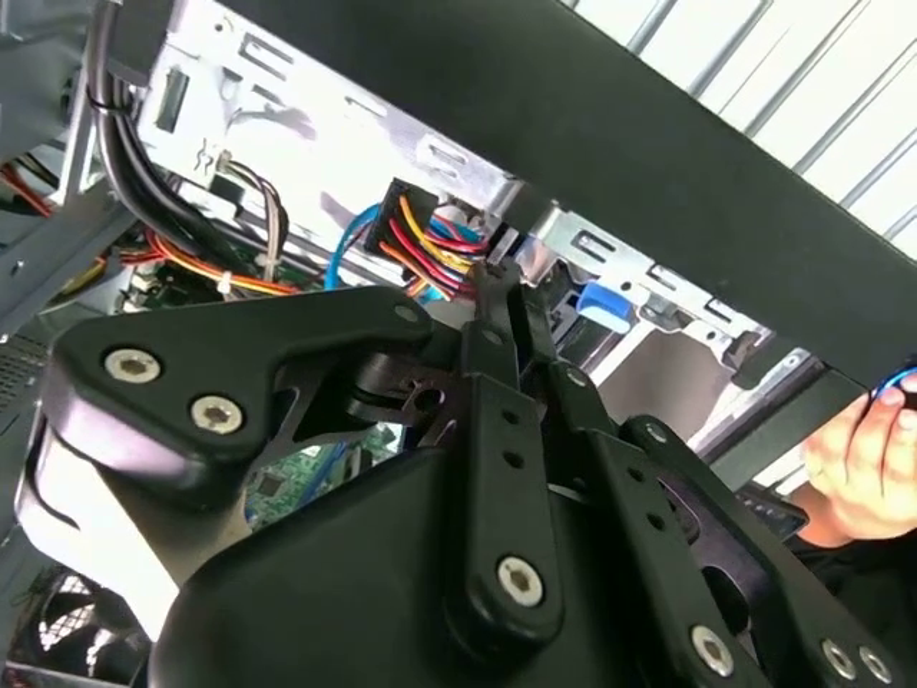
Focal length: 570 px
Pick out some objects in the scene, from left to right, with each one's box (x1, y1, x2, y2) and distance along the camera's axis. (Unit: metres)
black computer fan: [27, 570, 150, 685]; 0.346 m
thick black cable: [85, 1, 251, 274]; 0.181 m
thick black cable: [115, 82, 252, 274]; 0.212 m
multicolored wire bundle: [146, 231, 299, 295]; 0.229 m
green circuit board: [246, 424, 400, 530]; 0.440 m
blue cable: [297, 443, 348, 509]; 0.401 m

